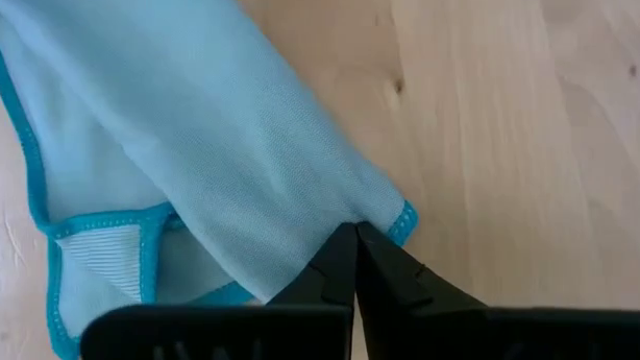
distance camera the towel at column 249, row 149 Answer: The camera sees the towel at column 249, row 149 at a depth of 122 millimetres.
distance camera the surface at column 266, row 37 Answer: The camera sees the surface at column 266, row 37 at a depth of 132 millimetres.
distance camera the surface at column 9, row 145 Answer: The camera sees the surface at column 9, row 145 at a depth of 161 millimetres.
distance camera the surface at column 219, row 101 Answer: The camera sees the surface at column 219, row 101 at a depth of 126 millimetres.
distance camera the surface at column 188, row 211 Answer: The camera sees the surface at column 188, row 211 at a depth of 121 millimetres.
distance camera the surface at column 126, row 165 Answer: The camera sees the surface at column 126, row 165 at a depth of 135 millimetres.
